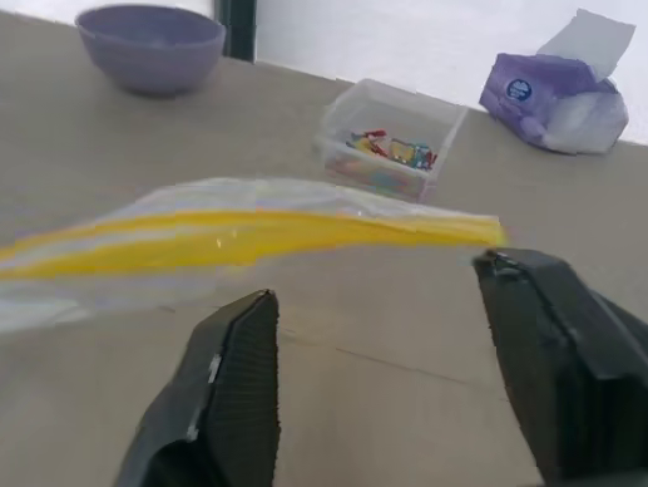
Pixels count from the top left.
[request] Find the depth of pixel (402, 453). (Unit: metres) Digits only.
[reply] 0.211
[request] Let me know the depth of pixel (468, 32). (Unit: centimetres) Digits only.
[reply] 69.4
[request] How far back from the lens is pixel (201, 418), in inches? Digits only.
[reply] 2.5
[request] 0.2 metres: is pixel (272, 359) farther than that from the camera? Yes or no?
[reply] no
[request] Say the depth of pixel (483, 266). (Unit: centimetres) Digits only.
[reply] 9.7
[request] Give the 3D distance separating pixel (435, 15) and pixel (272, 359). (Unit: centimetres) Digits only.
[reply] 71.7
